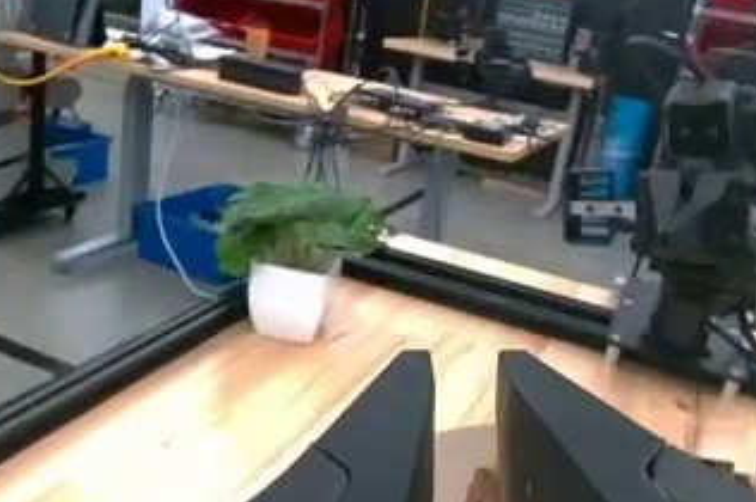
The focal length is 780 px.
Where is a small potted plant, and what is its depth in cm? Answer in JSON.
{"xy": [290, 225], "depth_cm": 61.1}
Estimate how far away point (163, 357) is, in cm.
59.1
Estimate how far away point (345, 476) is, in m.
0.069
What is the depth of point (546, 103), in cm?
414.8
